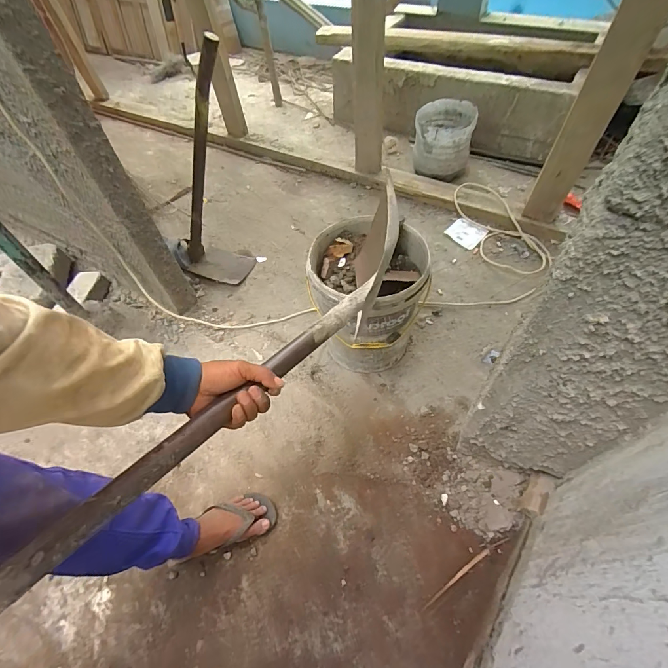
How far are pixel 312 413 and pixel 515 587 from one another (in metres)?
0.591

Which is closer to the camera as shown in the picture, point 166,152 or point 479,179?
point 479,179

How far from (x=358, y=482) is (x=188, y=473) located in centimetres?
45.4

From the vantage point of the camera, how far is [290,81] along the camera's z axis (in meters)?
2.300

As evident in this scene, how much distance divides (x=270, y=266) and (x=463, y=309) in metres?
0.736

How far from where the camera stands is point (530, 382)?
0.567 m

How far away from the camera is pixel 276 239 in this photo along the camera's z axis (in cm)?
151.2

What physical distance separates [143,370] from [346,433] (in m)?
0.691

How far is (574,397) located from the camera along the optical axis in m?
0.533

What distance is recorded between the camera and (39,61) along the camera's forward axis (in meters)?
0.689

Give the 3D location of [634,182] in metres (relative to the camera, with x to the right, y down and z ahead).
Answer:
(0.251, -0.127, 0.309)

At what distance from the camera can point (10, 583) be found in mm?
333

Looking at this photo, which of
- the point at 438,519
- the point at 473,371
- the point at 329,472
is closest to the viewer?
the point at 438,519

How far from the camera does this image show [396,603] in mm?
793

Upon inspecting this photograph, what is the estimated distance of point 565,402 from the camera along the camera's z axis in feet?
1.811

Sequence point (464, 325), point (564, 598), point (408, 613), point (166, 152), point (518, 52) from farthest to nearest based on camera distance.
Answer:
1. point (166, 152)
2. point (518, 52)
3. point (464, 325)
4. point (408, 613)
5. point (564, 598)

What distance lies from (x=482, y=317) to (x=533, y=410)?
0.666 meters

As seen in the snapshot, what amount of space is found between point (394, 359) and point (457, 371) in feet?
0.645

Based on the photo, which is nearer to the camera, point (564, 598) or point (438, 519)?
point (564, 598)

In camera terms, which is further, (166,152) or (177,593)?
(166,152)

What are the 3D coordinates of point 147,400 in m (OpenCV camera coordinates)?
(-0.208, 0.074, 0.411)

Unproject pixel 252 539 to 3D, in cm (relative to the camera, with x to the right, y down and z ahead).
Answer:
(-19.5, 49.4, 88.7)

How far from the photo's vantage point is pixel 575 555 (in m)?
0.515
